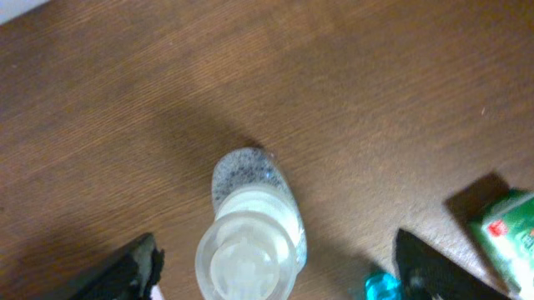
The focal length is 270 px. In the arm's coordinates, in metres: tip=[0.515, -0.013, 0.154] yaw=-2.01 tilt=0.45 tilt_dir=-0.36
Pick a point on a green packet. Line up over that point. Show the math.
Green packet: pixel (501, 228)
Going straight down, the gripper lands at: (264, 247)
Offset right in the image ≈ 0.189 m
Offset up in the image ≈ -0.027 m (measured parallel to the ground, though from here the point appears above the landing spot)
Image right, in the arm's axes = (cos(yaw), sin(yaw)) = (cos(-2.01), sin(-2.01)) = (-0.425, -0.905)
Image up, in the arm's axes = (-sin(yaw), cos(yaw)) = (0.905, -0.425)
Move = offset right × image right + offset up × image up = 0.189 × (-0.425, -0.905) + (-0.027) × (0.905, -0.425) = (-0.105, -0.160) m
Target = tip + move = (0.515, -0.013) + (-0.105, -0.160) = (0.410, -0.173) m
Distance to move = √((-0.105)² + (-0.160)²) = 0.191 m
Lined up already (within 0.02 m)? 0.191 ≥ 0.02, so no
